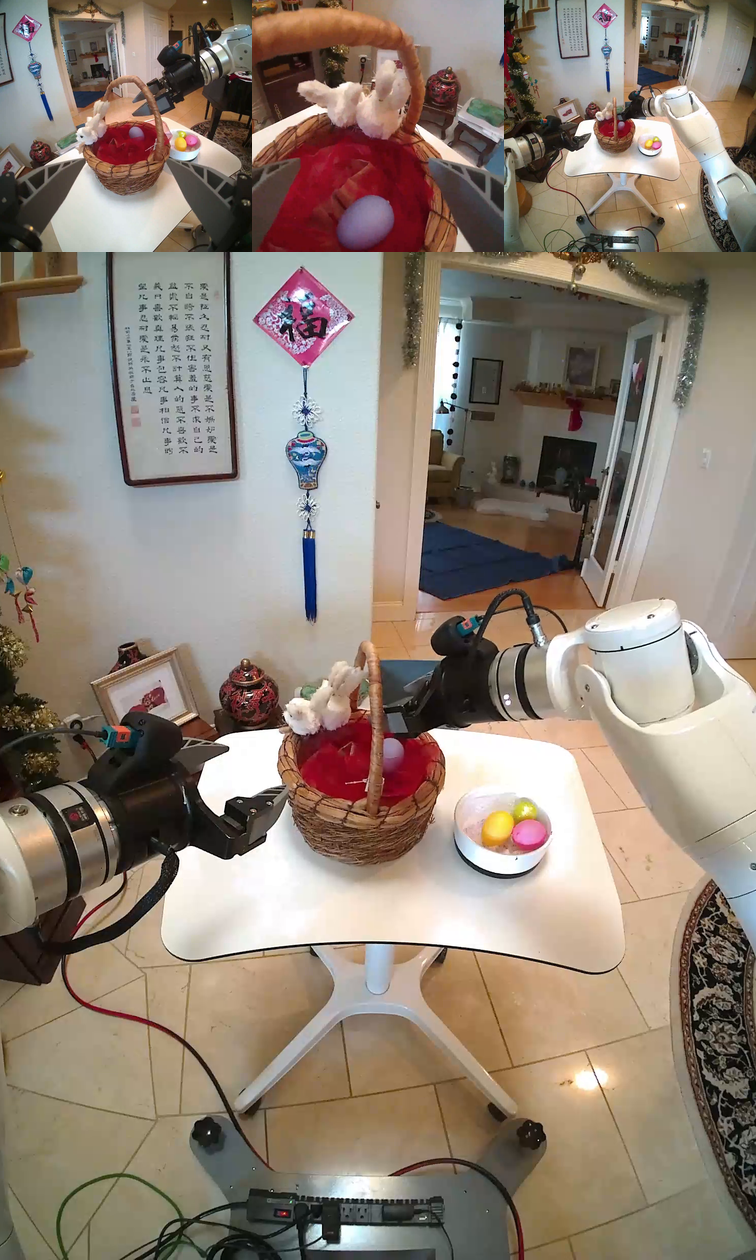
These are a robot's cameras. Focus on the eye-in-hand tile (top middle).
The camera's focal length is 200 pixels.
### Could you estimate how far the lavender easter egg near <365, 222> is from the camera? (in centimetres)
Roughly 15.5 centimetres from the viewpoint.

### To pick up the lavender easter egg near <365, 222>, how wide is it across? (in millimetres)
Close to 53 millimetres.

